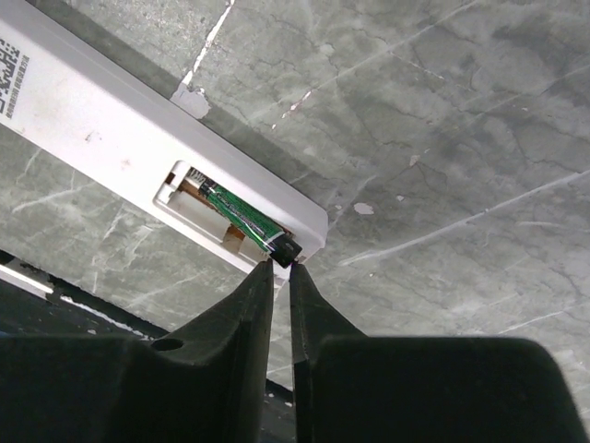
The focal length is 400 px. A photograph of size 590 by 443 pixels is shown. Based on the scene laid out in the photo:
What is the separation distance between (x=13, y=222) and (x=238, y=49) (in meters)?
0.14

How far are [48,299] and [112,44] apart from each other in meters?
0.15

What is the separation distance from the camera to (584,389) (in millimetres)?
228

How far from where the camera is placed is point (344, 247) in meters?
0.18

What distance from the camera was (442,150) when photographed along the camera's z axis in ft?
0.49

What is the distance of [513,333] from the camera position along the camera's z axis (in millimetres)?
205

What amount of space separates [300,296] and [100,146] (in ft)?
0.28

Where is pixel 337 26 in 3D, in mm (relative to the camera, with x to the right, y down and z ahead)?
(14, -62, 126)

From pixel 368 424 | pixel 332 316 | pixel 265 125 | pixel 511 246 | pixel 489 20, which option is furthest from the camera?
pixel 511 246

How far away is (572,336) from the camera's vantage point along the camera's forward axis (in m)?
0.20

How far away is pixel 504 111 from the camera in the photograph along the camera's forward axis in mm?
138

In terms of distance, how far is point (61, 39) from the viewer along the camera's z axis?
0.415ft

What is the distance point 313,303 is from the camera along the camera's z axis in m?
0.10

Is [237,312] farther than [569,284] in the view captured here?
No

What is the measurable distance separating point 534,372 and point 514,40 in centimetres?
12.5

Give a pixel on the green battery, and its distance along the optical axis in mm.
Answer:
[239, 218], 145 mm

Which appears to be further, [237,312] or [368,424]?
[237,312]

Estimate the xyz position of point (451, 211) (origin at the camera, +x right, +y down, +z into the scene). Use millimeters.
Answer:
(64, -4, 164)
